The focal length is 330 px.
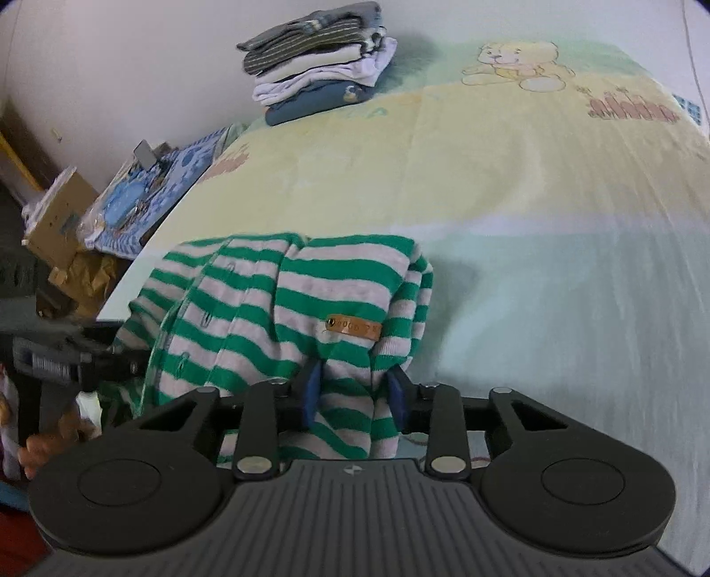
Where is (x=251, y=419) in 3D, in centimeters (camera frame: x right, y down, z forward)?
(-2.3, 2.9, 6.9)

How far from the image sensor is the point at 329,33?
38.7 centimetres

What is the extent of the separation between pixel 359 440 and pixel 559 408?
0.10 m

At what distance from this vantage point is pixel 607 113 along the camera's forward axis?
242 mm

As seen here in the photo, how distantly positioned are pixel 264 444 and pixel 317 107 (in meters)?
0.55

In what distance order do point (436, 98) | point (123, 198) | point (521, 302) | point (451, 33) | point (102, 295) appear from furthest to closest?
point (102, 295), point (123, 198), point (451, 33), point (436, 98), point (521, 302)

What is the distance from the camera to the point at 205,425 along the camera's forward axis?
6.6cm

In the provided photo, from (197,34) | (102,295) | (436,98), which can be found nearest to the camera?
(436,98)

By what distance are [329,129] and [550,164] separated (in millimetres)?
312

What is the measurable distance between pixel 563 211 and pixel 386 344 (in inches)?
6.71

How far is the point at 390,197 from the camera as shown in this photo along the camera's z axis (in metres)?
0.28

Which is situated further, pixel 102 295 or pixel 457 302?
pixel 102 295

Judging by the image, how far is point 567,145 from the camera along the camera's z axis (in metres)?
0.23

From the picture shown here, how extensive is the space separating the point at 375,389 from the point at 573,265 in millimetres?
147

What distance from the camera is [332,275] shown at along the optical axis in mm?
153

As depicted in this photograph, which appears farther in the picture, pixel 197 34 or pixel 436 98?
pixel 197 34

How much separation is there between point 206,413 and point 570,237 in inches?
8.65

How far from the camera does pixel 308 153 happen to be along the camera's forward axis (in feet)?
1.33

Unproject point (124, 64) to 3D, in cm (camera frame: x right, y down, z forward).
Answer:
(-75.6, -74.5, 70.0)

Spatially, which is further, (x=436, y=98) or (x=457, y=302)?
(x=436, y=98)

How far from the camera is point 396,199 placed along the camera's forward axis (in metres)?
0.27

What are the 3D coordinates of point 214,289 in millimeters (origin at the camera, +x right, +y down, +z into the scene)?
(-78, -1, 175)

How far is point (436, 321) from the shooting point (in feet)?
0.62
